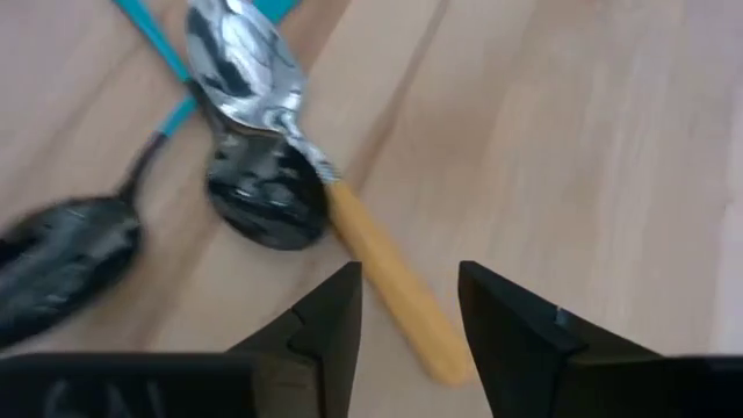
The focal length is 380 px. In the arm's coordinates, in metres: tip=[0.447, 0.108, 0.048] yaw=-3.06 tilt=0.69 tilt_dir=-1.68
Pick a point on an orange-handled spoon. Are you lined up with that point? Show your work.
Orange-handled spoon: at (347, 237)
Going straight down, the gripper lands at: (381, 291)
Gap right in the image ≈ -0.014 m
Gap up in the image ≈ 0.021 m
Image right, in the arm's axes = (cos(yaw), sin(yaw)) = (cos(-3.06), sin(-3.06)) = (-0.997, -0.082)
Image up, in the arm's axes = (-sin(yaw), cos(yaw)) = (0.082, -0.997)
Move = gap right × image right + gap up × image up = -0.014 × (-0.997, -0.082) + 0.021 × (0.082, -0.997) = (0.016, -0.020) m
New position = tip + move = (0.447, 0.108) + (0.016, -0.020) = (0.463, 0.088) m
Distance to move = √(0.016² + (-0.020)²) = 0.026 m
Lined up (within 0.02 m)? 0.026 ≥ 0.02, so no
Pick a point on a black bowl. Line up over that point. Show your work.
Black bowl: at (267, 200)
Going straight down, the gripper lands at: (381, 291)
Gap right in the image ≈ -0.046 m
Gap up in the image ≈ 0.030 m
Image right, in the arm's axes = (cos(yaw), sin(yaw)) = (cos(-3.06), sin(-3.06)) = (-0.997, -0.082)
Image up, in the arm's axes = (-sin(yaw), cos(yaw)) = (0.082, -0.997)
Move = gap right × image right + gap up × image up = -0.046 × (-0.997, -0.082) + 0.030 × (0.082, -0.997) = (0.048, -0.026) m
New position = tip + move = (0.447, 0.108) + (0.048, -0.026) = (0.495, 0.082) m
Distance to move = √(0.048² + (-0.026)²) = 0.055 m
Lined up before the move (within 0.02 m)? 0.055 ≥ 0.02, so no
